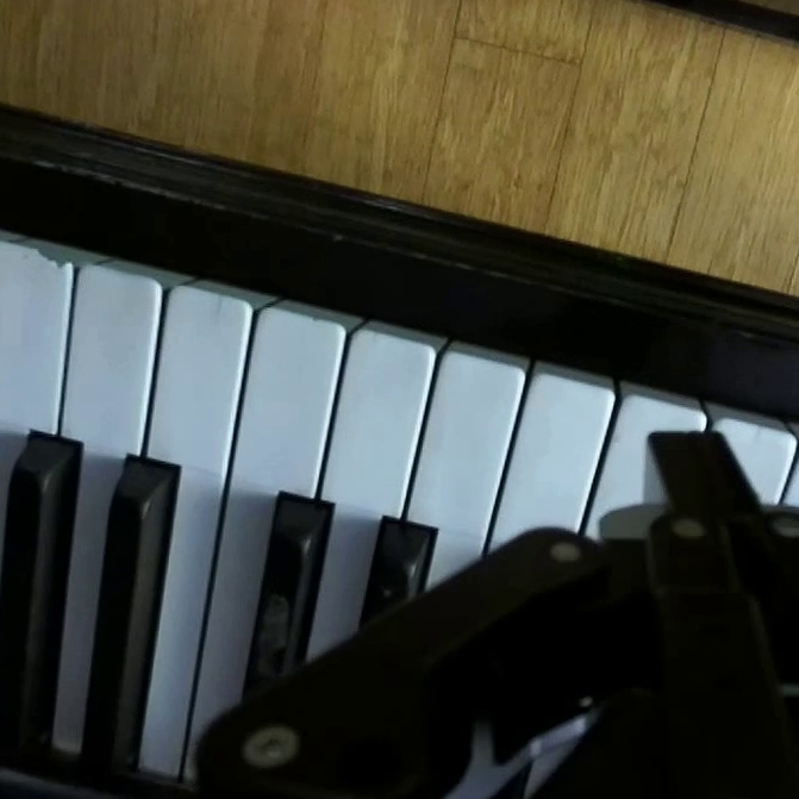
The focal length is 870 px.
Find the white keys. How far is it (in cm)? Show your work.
Location: (463, 429)
Endpoints: (420, 459), (501, 478)
Size in pixels = √((501 - 420)² + (478 - 459)²) = 83 px
Real size ≈ 2.2 cm
Distance from the camera = focal length · real size / size in pixels = 870 · 2.2 / 83 = 23.1 cm
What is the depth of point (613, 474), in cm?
22.8
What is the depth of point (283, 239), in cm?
23.7
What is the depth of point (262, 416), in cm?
22.9
